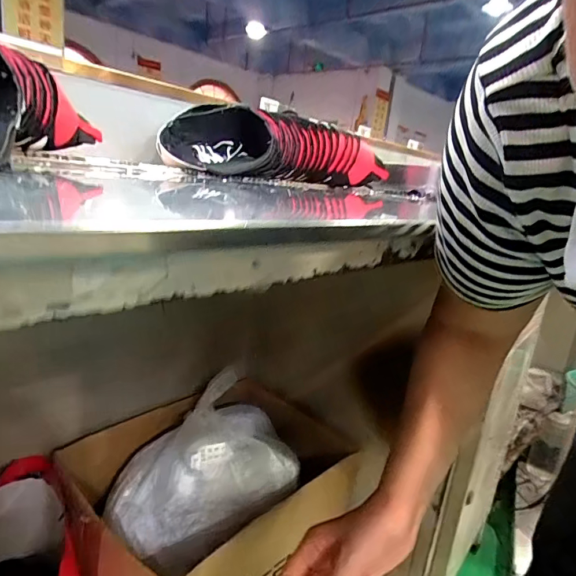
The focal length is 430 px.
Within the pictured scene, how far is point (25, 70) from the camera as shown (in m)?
0.568

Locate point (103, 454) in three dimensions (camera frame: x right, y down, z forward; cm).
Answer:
(-29.9, 27.0, 69.4)

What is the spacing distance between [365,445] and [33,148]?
0.701 m

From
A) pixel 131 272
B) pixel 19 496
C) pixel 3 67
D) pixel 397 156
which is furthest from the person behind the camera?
pixel 397 156

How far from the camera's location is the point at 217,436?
71.9cm

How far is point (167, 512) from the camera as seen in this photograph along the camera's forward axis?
2.048 ft

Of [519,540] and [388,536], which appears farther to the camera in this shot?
[519,540]

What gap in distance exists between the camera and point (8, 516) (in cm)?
65.1

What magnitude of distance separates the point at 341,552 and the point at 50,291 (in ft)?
1.041

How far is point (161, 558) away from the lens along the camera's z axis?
0.600 m

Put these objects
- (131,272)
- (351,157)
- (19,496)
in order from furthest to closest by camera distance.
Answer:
(351,157)
(19,496)
(131,272)

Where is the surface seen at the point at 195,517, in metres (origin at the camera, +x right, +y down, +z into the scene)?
(-0.136, 0.337, 0.627)

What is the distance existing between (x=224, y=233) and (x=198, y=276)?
0.026 metres

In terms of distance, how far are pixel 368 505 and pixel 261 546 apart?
29.8 centimetres

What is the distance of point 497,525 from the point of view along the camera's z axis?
3.757ft

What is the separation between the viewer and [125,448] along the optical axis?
0.728 metres

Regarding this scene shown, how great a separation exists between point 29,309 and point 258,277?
114mm

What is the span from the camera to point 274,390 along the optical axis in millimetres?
907

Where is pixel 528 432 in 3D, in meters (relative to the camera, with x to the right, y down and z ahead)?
(0.819, 0.492, 1.457)

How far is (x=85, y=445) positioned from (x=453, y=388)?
57.1 centimetres

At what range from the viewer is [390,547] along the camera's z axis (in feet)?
1.184

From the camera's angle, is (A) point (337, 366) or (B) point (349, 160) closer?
(A) point (337, 366)

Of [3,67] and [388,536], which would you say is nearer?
[388,536]
